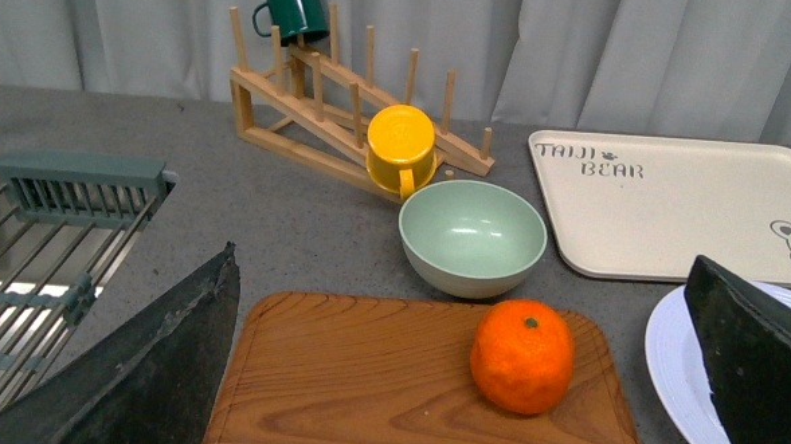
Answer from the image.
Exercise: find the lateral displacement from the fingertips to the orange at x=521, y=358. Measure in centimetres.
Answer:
It's 6.5 centimetres right.
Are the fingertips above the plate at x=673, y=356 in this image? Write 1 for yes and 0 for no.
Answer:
1.
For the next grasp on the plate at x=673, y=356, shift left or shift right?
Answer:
Confirmed: right.
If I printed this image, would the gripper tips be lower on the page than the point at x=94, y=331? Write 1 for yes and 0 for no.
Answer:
0.
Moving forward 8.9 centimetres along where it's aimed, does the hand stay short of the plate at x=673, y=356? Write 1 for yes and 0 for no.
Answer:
1
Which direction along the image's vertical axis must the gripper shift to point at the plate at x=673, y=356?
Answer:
Camera frame says down.
